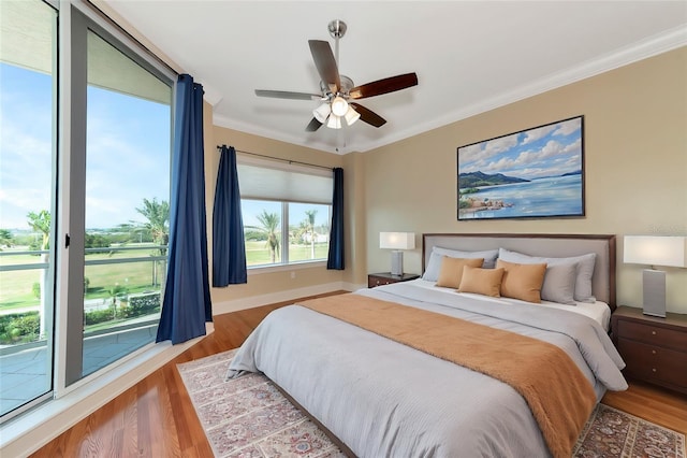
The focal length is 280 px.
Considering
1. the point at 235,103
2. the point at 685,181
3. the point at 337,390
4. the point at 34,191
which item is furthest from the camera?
the point at 235,103

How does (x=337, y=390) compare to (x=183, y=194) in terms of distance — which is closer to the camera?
(x=337, y=390)

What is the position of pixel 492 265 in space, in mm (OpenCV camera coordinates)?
(1725, 417, 3258)

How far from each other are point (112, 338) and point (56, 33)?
2404mm

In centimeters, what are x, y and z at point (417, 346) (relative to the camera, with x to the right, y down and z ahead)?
(42, 67, 160)

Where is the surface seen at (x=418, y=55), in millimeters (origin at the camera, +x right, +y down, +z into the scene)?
(708, -1645, 2664)

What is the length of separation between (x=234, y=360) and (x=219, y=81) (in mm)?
2961

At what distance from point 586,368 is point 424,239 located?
2659 mm

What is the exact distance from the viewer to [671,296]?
238 cm

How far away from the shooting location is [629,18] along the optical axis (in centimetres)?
221

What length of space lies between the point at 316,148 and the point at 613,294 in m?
4.55

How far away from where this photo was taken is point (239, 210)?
421 centimetres

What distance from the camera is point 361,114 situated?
9.02ft

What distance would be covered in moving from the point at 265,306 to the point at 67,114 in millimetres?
3343

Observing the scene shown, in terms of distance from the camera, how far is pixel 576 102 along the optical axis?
9.45 feet

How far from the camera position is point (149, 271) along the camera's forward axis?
2.88 meters

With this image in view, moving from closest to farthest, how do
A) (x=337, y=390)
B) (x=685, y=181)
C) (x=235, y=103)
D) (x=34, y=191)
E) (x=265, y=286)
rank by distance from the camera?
(x=337, y=390) → (x=34, y=191) → (x=685, y=181) → (x=235, y=103) → (x=265, y=286)

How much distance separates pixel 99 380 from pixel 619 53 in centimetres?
519

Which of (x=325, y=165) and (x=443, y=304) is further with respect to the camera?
(x=325, y=165)

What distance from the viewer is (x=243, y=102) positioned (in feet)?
12.1

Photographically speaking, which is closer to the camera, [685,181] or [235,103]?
[685,181]

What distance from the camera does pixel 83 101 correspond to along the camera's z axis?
6.63ft

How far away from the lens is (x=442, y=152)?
407 centimetres
